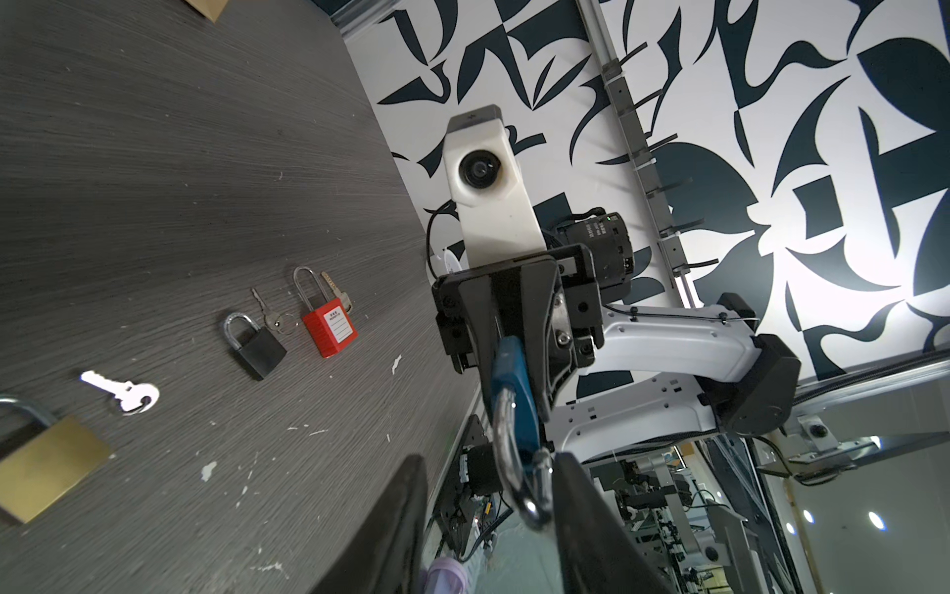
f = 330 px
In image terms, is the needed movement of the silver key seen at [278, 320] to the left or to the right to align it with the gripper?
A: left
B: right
B

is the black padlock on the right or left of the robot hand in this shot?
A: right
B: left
B

